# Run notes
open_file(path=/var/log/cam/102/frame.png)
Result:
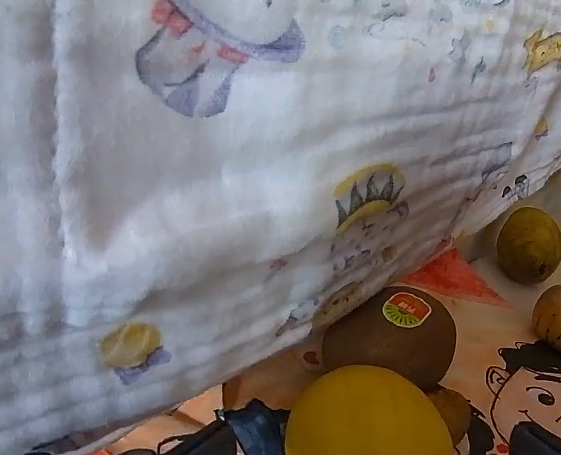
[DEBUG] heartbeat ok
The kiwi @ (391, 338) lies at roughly 17.9 centimetres from the camera.
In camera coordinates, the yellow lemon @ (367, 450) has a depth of 12.5 centimetres.
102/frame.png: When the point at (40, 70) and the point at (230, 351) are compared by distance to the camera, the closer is the point at (40, 70).
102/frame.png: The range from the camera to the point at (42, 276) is 8.0 centimetres.
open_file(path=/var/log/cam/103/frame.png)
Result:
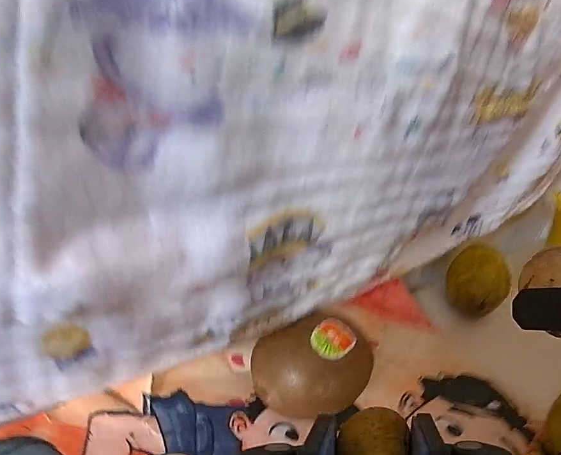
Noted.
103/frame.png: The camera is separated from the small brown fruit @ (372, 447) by 11.9 centimetres.
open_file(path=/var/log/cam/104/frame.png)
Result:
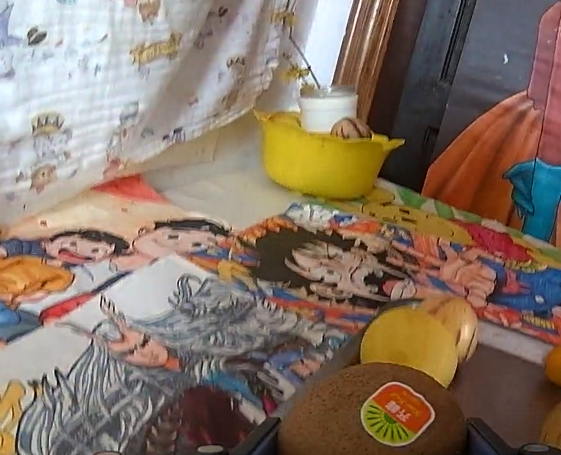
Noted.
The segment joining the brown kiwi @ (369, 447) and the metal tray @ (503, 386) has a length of 22.2 centimetres.
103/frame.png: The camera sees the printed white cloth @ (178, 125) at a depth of 11.6 centimetres.
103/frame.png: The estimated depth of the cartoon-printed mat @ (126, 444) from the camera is 17.9 centimetres.
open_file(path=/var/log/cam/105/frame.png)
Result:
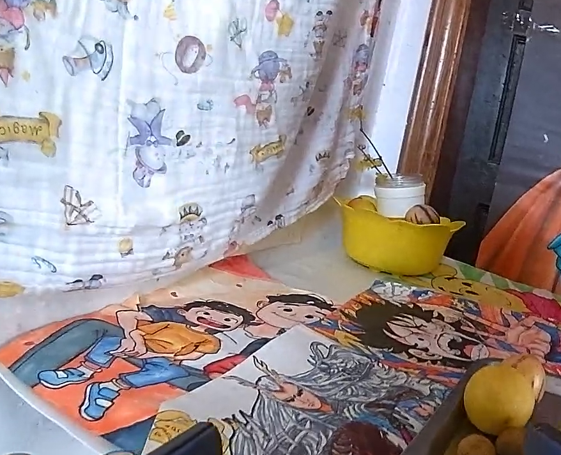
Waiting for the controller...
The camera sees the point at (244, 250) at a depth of 61.0 centimetres.
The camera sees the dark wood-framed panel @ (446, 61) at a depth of 83.5 centimetres.
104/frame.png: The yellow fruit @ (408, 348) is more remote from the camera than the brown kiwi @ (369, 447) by 13.2 centimetres.
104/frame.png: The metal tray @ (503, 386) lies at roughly 28.3 centimetres from the camera.
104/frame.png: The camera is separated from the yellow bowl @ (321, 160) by 62.5 centimetres.
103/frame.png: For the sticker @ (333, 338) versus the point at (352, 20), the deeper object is the sticker @ (333, 338).
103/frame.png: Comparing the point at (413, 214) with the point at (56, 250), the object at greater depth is the point at (413, 214).
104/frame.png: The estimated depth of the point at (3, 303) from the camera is 27.9 centimetres.
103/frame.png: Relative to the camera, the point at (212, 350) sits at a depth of 17.8 centimetres.
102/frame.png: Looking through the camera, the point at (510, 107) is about 18.7 centimetres away.
